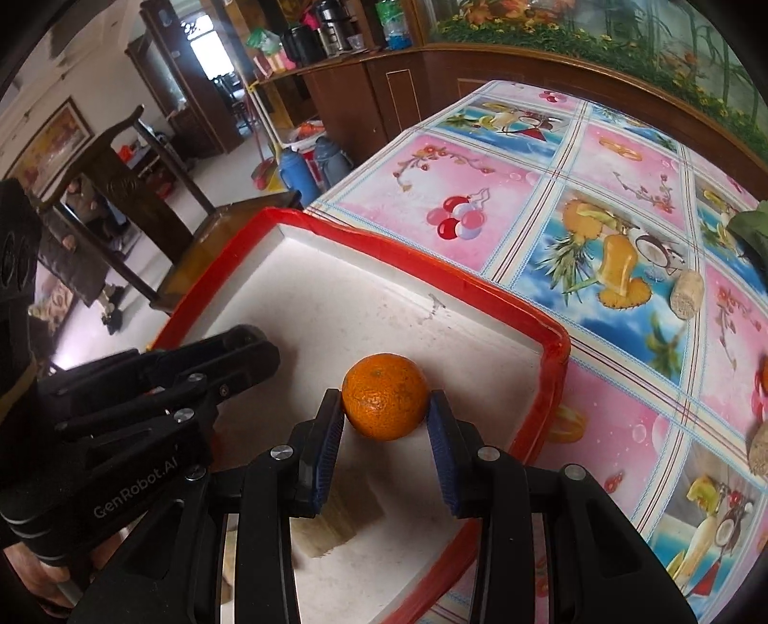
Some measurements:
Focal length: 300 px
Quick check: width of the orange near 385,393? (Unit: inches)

1.3in

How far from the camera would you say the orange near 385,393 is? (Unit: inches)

4.1in

